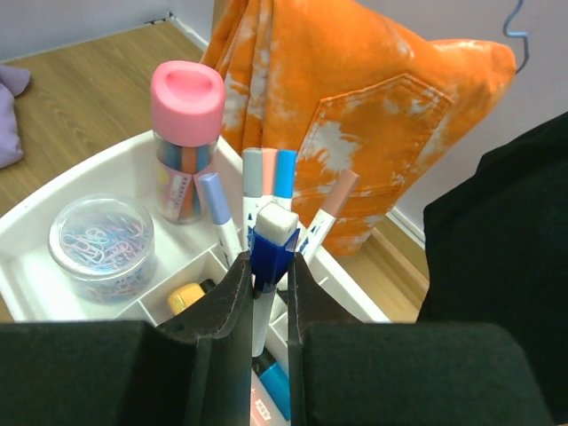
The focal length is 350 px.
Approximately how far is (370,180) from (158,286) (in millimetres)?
257

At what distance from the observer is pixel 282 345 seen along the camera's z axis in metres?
0.211

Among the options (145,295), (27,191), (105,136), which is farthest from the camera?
(105,136)

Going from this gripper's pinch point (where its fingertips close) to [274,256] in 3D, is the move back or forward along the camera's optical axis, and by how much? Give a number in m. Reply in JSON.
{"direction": "back", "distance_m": 0.030}

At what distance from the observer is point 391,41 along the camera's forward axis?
25.6 cm

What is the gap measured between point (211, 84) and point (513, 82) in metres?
0.409

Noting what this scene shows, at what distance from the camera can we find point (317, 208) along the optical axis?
400mm

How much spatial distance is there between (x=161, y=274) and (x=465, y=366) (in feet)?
0.828

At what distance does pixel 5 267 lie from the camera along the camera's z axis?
0.719 feet

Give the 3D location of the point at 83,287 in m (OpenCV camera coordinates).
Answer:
(-0.127, 0.046, 0.216)

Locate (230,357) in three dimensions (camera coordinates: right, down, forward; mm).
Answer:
(-12, 31, 76)

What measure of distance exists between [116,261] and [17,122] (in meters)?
0.474

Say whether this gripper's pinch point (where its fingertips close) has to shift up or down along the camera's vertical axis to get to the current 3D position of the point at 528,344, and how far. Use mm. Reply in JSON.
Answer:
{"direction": "down", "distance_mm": 46}

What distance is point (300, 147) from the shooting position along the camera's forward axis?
12.26 inches

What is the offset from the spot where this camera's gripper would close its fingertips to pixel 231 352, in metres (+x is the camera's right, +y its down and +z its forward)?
(-0.006, 0.011, -0.072)

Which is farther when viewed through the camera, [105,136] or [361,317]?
[105,136]

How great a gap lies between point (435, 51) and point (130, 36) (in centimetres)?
65.3

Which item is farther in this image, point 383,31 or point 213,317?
point 383,31

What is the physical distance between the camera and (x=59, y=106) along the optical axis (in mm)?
567

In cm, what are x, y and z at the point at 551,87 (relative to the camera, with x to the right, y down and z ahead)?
(31.1, -15.0, 40.4)

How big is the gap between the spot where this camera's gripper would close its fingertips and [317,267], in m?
0.090

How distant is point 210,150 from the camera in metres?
0.226

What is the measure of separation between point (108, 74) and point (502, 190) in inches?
26.01

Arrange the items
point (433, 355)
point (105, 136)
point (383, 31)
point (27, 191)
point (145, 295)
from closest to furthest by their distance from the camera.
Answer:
point (433, 355) < point (145, 295) < point (383, 31) < point (27, 191) < point (105, 136)

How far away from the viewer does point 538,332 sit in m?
0.170

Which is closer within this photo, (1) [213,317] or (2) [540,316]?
(1) [213,317]

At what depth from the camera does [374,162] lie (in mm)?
360
